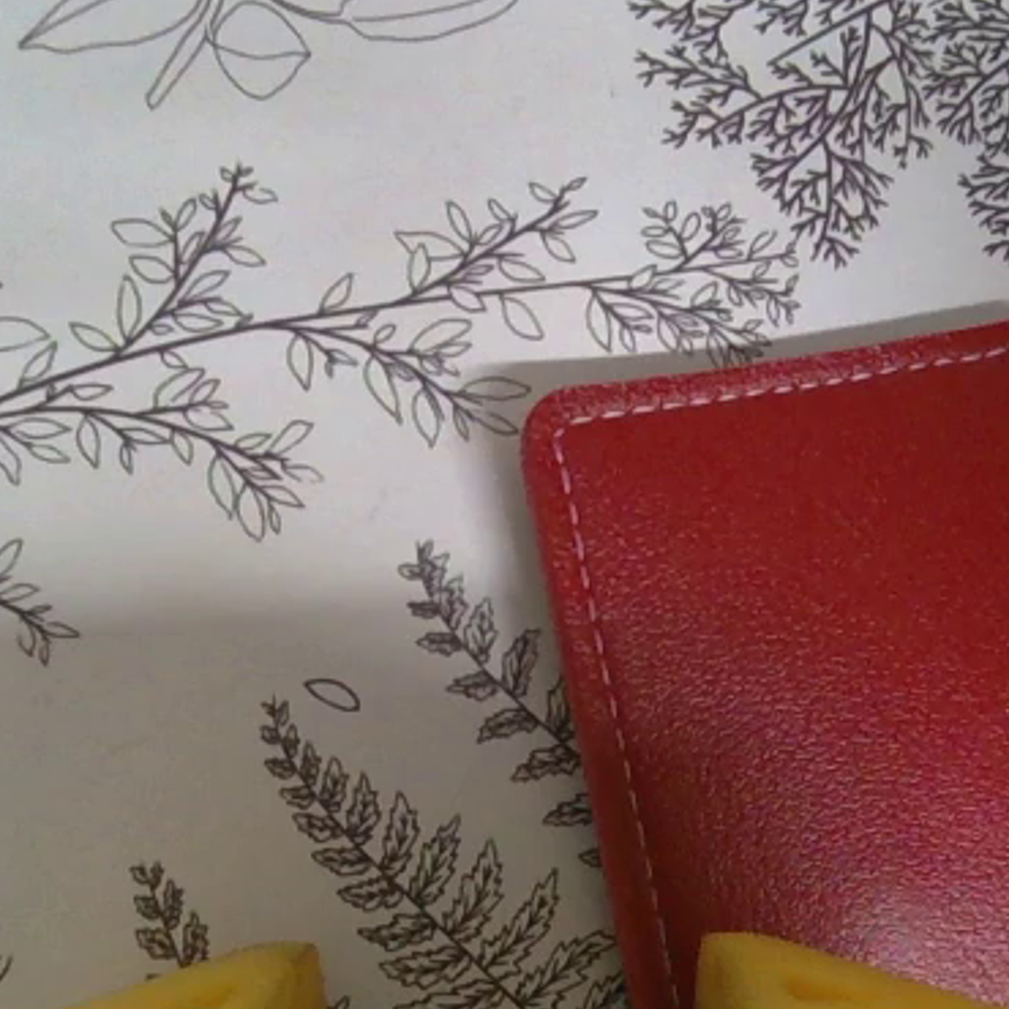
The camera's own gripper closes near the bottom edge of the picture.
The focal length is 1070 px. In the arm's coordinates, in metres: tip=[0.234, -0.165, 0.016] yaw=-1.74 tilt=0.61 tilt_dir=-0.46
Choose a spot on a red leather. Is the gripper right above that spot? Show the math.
Red leather: at (874, 688)
Spot straight below the gripper: (503, 972)
Error right in the image: about 0.035 m
Error up in the image: about 0.025 m
Image right, in the arm's axes = (cos(yaw), sin(yaw)) = (cos(-1.74), sin(-1.74)) = (-0.168, -0.986)
Image up, in the arm's axes = (-sin(yaw), cos(yaw)) = (0.986, -0.168)
Move = error right * image right + error up * image up = 0.035 * (-0.168, -0.986) + 0.025 * (0.986, -0.168) = (0.019, -0.039) m
New position = tip + move = (0.234, -0.165) + (0.019, -0.039) = (0.253, -0.204) m
Length of the move = sqrt(0.019^2 + (-0.039)^2) = 0.043 m
Lined up (within 0.02 m)? 0.043 >= 0.02, so no
